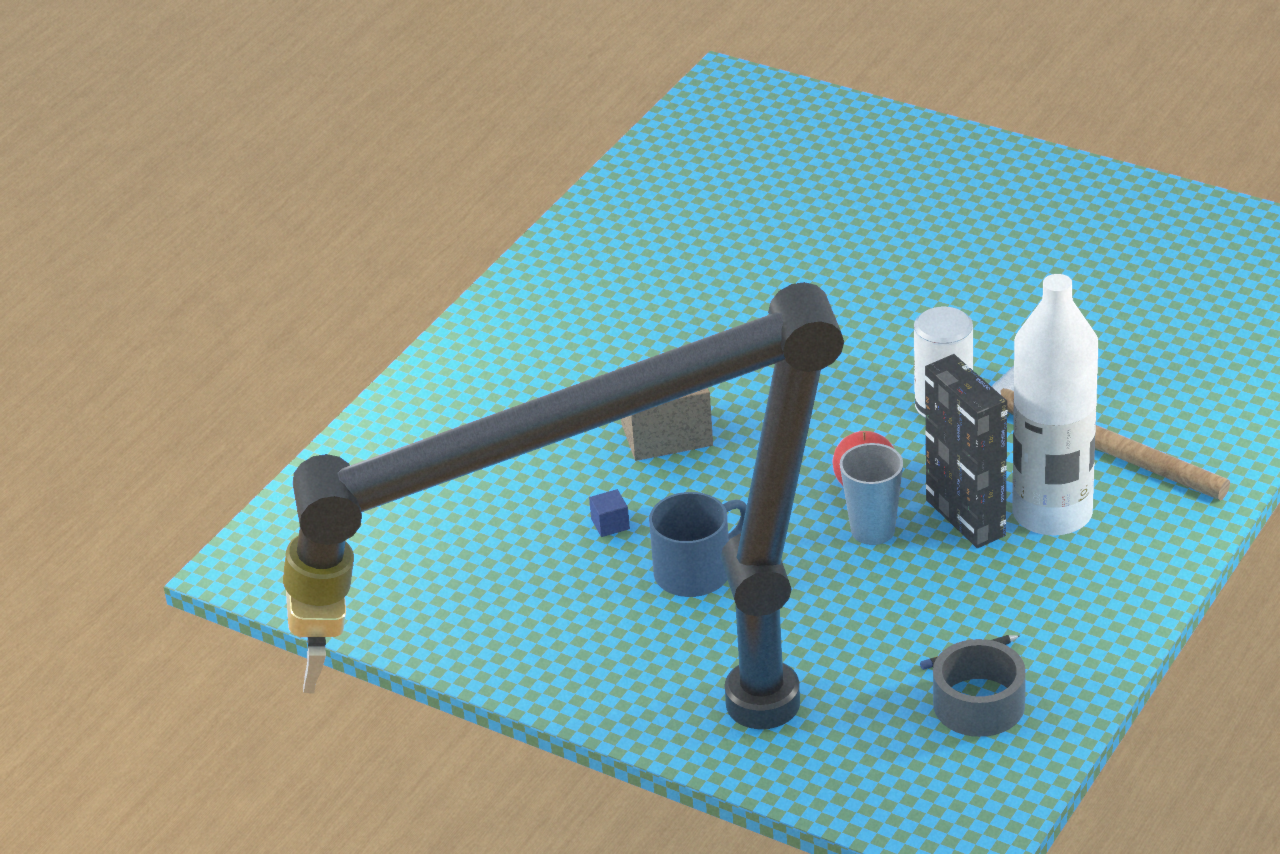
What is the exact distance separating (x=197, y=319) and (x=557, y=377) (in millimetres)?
1809

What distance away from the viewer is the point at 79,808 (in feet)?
14.996

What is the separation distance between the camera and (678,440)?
11.956 feet

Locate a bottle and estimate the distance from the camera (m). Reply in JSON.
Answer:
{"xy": [1054, 414], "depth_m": 3.399}

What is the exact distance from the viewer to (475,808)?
452.1 centimetres

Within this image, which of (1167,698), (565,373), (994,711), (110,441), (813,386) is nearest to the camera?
(813,386)

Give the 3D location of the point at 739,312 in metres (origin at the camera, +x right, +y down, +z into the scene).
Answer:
(0.119, -0.137, 3.853)

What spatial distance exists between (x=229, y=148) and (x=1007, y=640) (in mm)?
2832

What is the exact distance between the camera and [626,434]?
3.677 meters

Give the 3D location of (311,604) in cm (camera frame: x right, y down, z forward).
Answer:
(-31.4, 17.0, 307.1)

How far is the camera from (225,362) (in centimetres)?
536.1

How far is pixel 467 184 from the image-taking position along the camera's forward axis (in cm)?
572.1

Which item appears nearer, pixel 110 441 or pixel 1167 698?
pixel 1167 698

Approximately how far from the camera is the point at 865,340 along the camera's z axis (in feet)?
12.451

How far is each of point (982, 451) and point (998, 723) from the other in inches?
12.30

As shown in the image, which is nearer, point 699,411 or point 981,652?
point 981,652

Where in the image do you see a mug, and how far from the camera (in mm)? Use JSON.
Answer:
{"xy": [691, 542], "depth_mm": 3416}

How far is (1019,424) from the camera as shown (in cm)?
343.9

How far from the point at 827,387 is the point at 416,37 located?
2.564 meters
